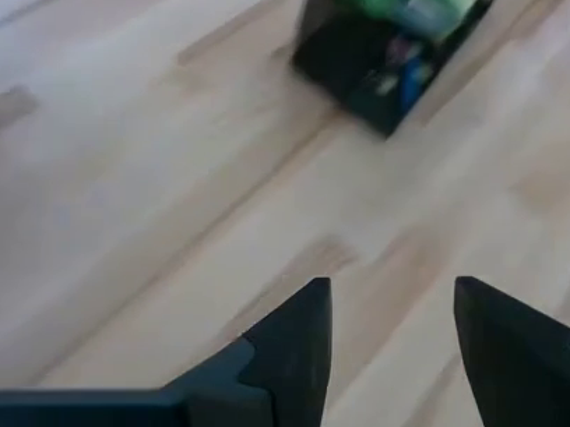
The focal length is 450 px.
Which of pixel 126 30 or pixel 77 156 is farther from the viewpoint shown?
pixel 126 30

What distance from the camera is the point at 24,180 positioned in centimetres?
32.1

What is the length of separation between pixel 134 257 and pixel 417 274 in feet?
0.647

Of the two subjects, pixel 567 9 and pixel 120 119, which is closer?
pixel 120 119

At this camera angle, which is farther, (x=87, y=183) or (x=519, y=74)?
(x=519, y=74)

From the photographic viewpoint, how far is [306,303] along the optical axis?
8.9 cm

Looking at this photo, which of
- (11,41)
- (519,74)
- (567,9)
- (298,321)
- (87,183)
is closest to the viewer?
(298,321)

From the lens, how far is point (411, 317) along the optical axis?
31.8 centimetres

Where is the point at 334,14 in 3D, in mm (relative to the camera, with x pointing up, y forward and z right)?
(143, 323, 36)

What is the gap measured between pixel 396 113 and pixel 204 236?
0.181 meters

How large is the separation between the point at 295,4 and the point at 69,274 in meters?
0.281

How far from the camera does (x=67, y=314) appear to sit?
0.968 feet

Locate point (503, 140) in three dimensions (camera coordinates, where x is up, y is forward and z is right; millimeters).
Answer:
(66, 382, 196)

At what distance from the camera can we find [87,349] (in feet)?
0.950

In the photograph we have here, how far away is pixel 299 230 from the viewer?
0.331 metres

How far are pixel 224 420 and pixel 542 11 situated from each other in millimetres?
544

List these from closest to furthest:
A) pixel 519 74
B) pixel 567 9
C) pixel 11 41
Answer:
pixel 11 41 < pixel 519 74 < pixel 567 9

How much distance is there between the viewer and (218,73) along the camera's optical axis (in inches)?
14.43

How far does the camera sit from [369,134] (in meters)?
0.366

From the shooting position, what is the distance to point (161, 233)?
319mm

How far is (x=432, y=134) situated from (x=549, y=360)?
0.338 metres

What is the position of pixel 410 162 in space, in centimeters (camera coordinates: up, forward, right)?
(4.2, 36.2, 10.3)

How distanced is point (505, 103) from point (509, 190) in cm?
8.9
